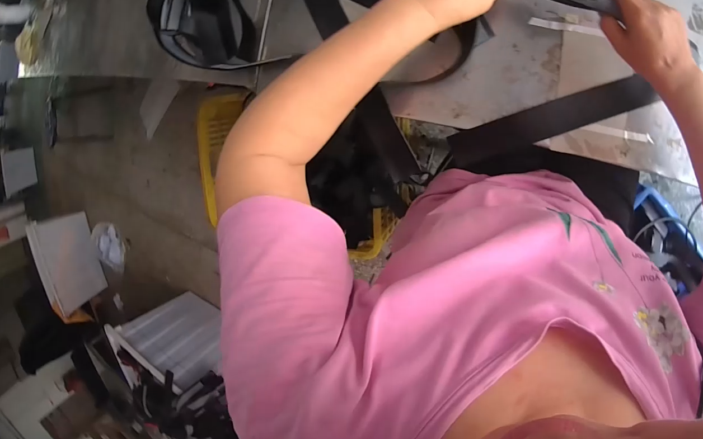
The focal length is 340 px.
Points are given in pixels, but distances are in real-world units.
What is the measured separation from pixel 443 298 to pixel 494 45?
0.978 feet

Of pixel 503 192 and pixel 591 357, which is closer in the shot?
pixel 591 357

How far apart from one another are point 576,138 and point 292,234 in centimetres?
32.8

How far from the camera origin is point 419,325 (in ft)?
0.65

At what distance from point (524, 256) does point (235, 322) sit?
0.668ft

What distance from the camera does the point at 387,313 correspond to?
0.20 metres

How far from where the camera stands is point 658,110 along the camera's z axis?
27.1 centimetres

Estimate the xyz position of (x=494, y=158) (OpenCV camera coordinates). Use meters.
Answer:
(0.186, -0.079, 0.417)

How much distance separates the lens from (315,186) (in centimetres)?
93.3

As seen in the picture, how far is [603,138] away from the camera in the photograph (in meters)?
0.31

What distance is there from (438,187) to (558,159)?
0.578ft

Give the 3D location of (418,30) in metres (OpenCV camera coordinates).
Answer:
(0.049, -0.155, 0.248)

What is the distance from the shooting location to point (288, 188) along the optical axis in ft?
0.88

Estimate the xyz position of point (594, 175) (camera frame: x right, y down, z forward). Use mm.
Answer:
(338, -57, 393)

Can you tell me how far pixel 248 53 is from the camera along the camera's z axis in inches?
18.14

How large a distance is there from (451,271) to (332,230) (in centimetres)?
9.9

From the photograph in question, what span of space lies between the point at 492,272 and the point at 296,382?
0.490 feet

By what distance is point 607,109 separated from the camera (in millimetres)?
367

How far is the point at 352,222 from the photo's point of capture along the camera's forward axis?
94.8cm
